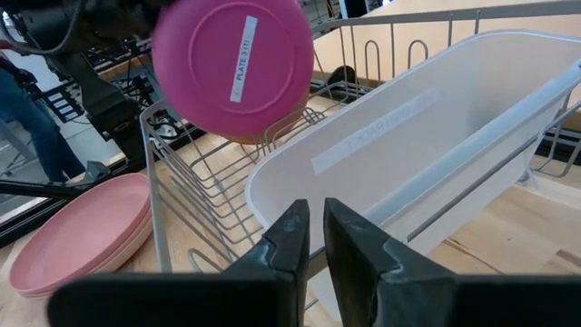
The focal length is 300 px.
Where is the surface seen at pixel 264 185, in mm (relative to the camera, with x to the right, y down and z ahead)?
(-12, 12, 147)

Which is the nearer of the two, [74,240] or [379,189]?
[379,189]

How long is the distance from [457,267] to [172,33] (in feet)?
1.015

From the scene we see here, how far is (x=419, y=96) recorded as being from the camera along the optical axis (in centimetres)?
18.2

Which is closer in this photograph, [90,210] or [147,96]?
[90,210]

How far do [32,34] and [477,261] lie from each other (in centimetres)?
47.4

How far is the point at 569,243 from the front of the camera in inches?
8.31

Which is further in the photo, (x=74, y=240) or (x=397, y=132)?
(x=74, y=240)

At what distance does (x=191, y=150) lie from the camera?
60.2 cm

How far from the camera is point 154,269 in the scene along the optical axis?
0.343m

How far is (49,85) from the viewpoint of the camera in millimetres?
1853

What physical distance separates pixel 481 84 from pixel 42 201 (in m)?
0.755

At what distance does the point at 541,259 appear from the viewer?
8.24 inches

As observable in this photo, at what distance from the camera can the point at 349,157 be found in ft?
0.560

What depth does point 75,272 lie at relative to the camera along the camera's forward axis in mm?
323

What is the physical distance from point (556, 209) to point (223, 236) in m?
0.320

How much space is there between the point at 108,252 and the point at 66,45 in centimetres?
23.0

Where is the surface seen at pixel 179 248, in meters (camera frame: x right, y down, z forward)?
(-0.136, 0.108, 0.362)

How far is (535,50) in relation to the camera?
168mm

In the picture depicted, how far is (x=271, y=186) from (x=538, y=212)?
23.2 cm

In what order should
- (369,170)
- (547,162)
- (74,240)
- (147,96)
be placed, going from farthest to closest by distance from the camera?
1. (147,96)
2. (74,240)
3. (547,162)
4. (369,170)

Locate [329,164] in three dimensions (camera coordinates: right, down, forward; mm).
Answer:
(23, 2, 166)

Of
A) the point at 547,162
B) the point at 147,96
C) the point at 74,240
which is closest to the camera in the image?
the point at 547,162
